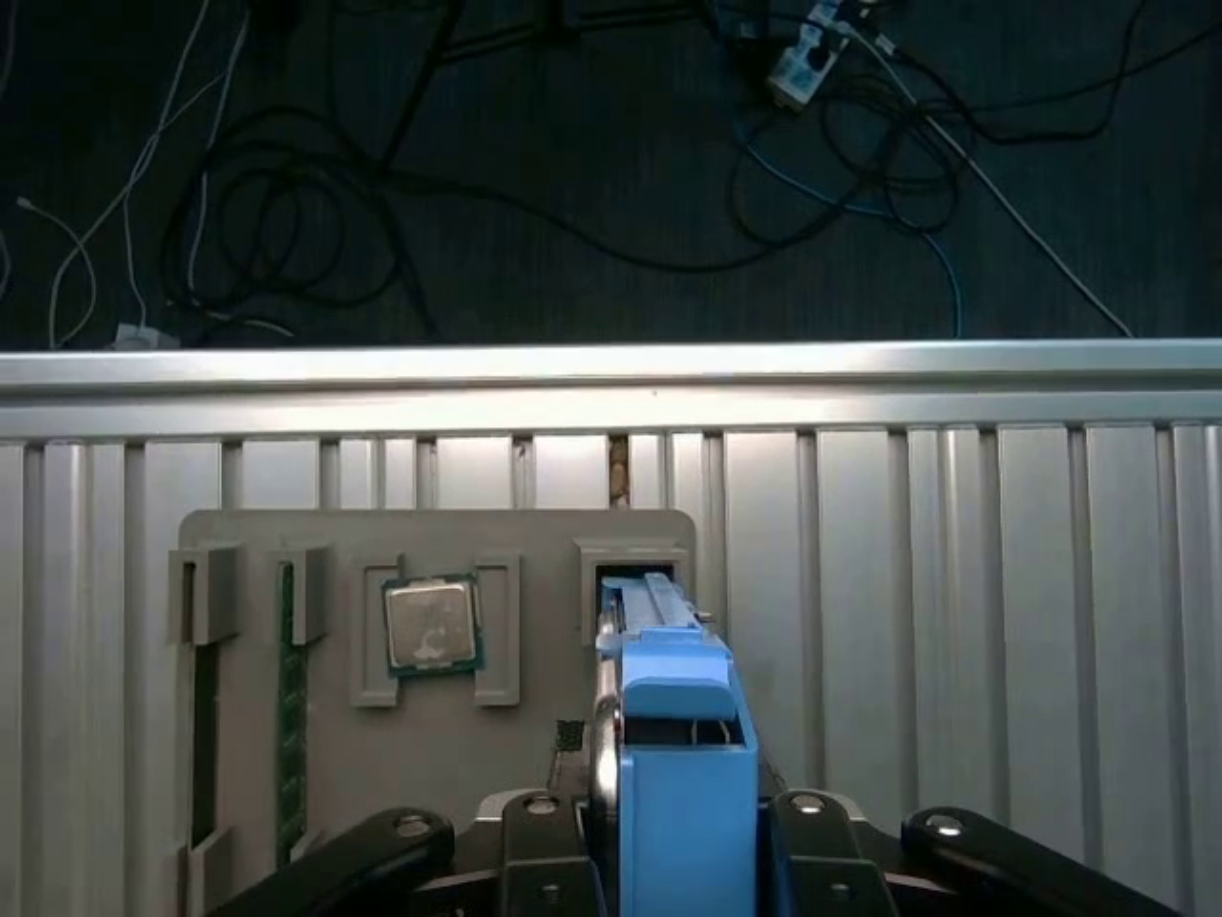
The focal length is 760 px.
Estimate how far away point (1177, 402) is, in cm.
32.8
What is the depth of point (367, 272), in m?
1.164
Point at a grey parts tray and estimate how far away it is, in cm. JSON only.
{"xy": [312, 740], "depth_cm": 29.8}
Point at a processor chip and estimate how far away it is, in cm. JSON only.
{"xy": [430, 612], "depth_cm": 28.9}
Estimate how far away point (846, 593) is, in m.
0.318
